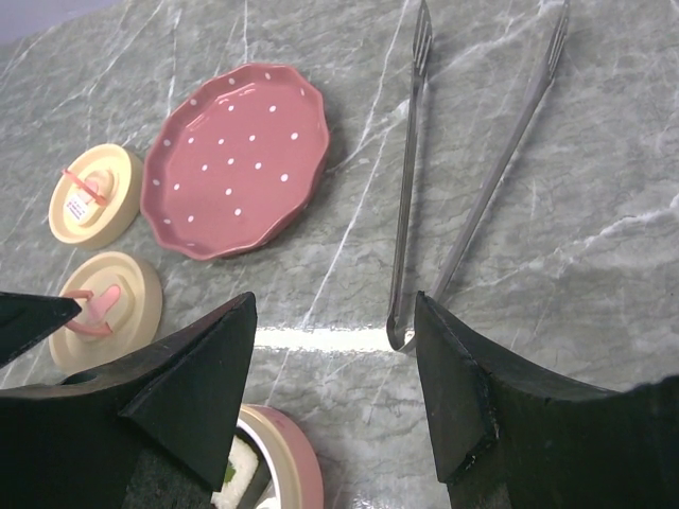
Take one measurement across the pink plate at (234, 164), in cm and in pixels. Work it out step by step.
Real span ≈ 19.1 cm
Opposite edges: (158, 241), (312, 86)
Apparent span = √((312 - 158)² + (241 - 86)²) = 218 px
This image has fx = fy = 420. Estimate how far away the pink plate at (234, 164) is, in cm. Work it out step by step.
Depth = focal length · real span / apparent span = 420 · 19.1 / 218 = 36.8 cm
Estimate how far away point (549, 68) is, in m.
0.300
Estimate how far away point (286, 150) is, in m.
0.365
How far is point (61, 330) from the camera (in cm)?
38.8
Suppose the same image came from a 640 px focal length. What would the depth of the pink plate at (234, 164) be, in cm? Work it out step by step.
Depth = focal length · real span / apparent span = 640 · 19.1 / 218 = 56.1 cm
